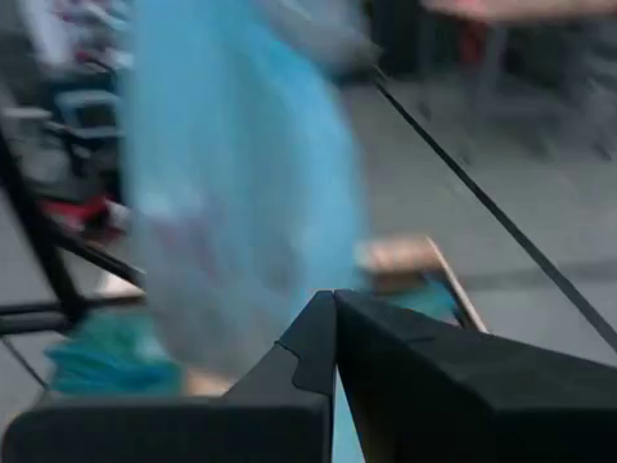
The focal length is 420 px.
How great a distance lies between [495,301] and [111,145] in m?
2.36

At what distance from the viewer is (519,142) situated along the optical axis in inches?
131.38

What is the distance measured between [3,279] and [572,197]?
3.34m

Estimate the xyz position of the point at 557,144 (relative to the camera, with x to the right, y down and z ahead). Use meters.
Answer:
(1.904, -0.665, 3.249)

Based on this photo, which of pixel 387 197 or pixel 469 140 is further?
pixel 469 140

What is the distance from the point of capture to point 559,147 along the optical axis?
3.21 m

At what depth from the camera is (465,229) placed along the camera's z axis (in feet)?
7.84

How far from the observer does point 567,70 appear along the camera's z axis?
10.261 feet

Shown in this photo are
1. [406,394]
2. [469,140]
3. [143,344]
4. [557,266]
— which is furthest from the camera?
[469,140]

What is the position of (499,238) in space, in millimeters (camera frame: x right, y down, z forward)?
(1039, 39, 2305)

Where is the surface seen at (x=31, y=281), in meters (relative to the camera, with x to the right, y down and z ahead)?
(-1.469, 0.263, 2.128)

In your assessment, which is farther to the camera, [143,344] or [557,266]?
[557,266]

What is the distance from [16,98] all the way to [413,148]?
9.181 ft

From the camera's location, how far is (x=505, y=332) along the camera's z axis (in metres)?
1.75

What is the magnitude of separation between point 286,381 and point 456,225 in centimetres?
252.3

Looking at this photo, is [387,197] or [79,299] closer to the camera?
[79,299]

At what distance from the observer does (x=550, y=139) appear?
3.32 meters

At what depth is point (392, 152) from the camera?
3304mm

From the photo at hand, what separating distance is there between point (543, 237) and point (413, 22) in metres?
3.11

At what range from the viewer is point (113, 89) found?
2234 millimetres

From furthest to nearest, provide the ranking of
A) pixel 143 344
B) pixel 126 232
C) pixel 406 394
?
pixel 126 232 > pixel 143 344 > pixel 406 394

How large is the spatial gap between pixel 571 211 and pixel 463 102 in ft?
6.64

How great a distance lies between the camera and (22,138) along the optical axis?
8.846 ft
